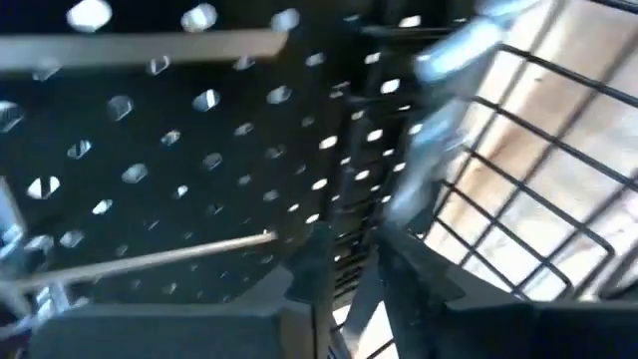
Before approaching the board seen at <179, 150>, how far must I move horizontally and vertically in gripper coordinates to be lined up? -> It's 2.3 in left and 1.1 in up.
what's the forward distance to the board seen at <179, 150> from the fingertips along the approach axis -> Around 0.3 in to go.
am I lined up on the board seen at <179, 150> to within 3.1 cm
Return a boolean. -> false
